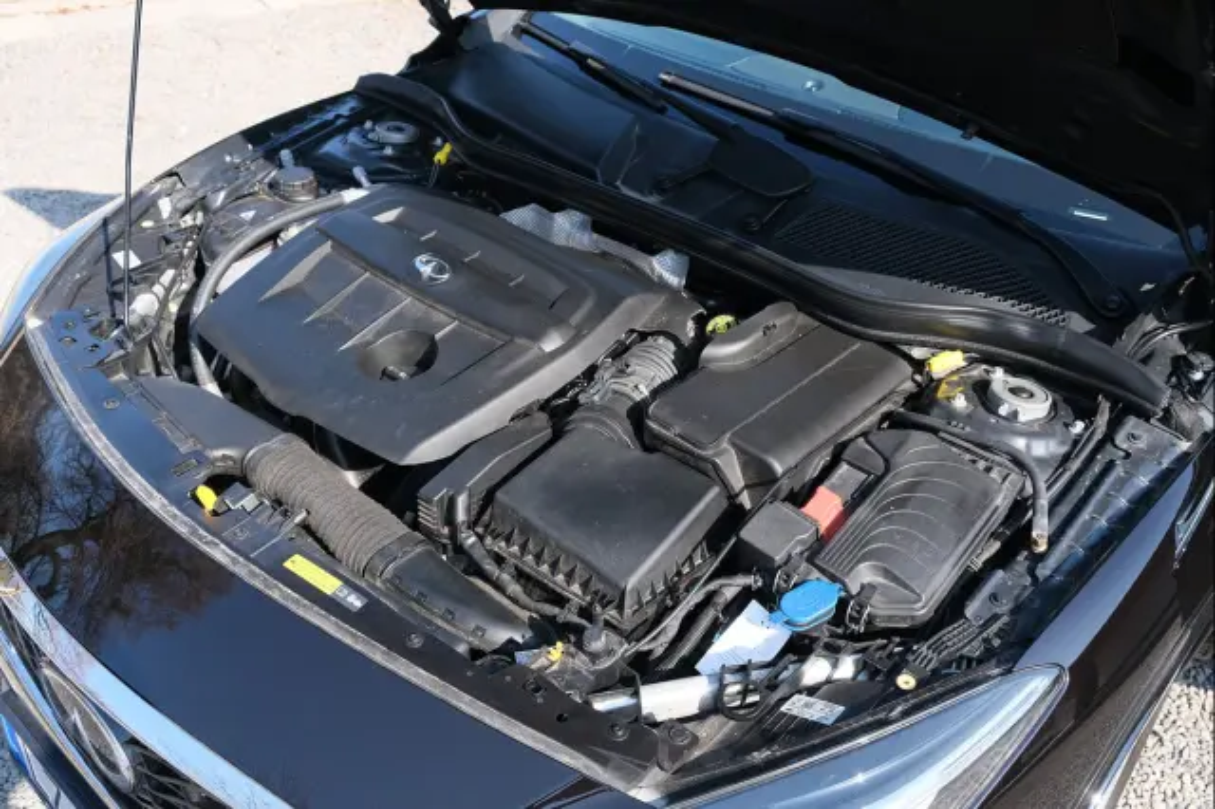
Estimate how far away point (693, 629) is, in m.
1.20
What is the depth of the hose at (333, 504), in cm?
122.4
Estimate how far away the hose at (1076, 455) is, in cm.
127.0
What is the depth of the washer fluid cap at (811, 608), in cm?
112.7
